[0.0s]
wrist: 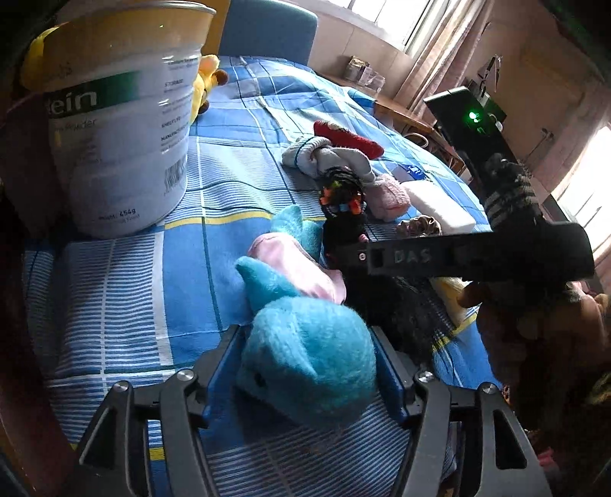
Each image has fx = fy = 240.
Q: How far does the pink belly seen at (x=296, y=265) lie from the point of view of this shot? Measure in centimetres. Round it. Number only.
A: 13
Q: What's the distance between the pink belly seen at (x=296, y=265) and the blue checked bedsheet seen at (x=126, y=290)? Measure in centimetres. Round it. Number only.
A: 11
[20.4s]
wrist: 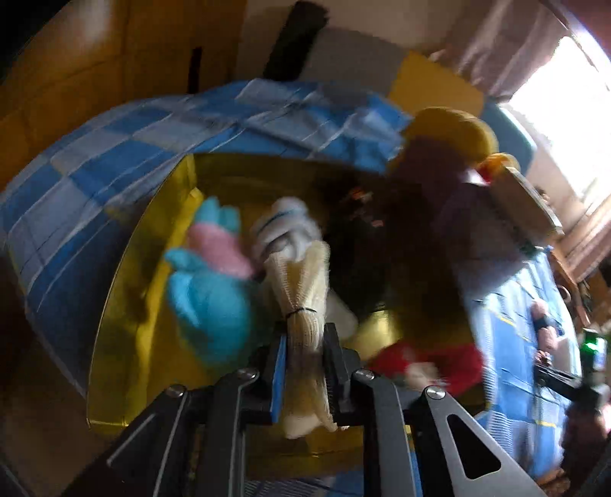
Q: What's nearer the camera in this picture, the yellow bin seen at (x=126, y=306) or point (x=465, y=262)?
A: yellow bin seen at (x=126, y=306)
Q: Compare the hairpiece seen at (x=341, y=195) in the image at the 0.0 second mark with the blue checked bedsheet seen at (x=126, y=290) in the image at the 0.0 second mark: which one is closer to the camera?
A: blue checked bedsheet
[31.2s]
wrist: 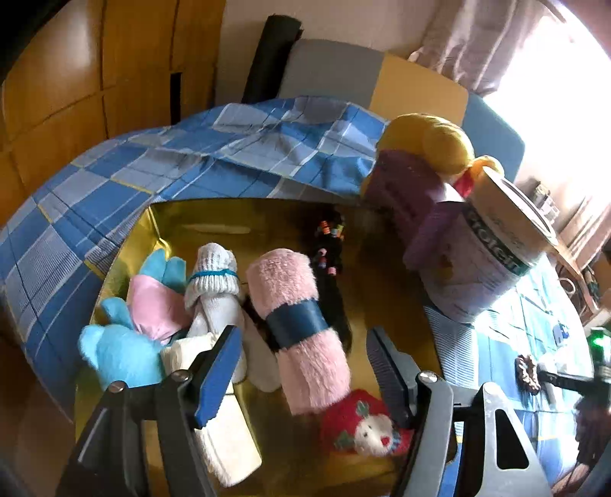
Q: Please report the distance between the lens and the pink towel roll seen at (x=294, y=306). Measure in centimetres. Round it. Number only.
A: 17
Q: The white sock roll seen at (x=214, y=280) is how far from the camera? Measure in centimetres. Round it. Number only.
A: 17
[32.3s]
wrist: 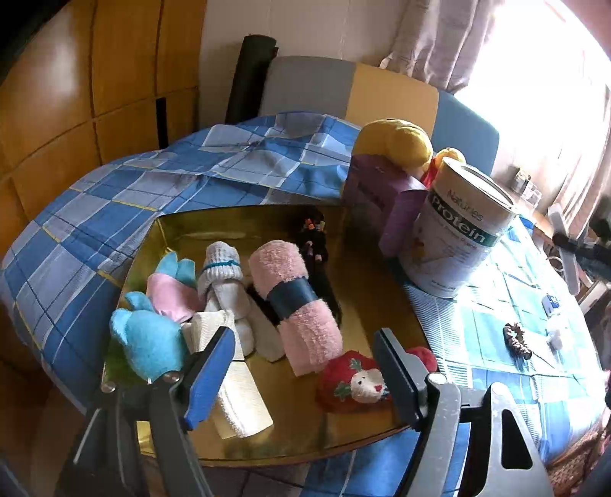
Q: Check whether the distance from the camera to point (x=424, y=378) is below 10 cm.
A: Yes
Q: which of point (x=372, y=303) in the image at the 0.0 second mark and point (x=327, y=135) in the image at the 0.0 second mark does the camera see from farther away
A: point (x=327, y=135) in the image at the 0.0 second mark
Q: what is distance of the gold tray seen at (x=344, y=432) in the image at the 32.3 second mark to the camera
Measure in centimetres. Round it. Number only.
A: 16
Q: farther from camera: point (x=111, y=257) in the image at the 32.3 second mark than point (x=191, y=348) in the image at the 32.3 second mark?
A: Yes
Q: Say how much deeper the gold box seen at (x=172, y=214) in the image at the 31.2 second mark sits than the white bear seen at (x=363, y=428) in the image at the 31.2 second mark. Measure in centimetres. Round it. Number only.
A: 12
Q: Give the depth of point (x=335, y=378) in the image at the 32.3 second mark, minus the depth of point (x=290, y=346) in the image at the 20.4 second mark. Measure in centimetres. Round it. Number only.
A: 6
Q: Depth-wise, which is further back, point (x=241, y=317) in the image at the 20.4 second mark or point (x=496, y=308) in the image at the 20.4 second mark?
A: point (x=496, y=308) in the image at the 20.4 second mark
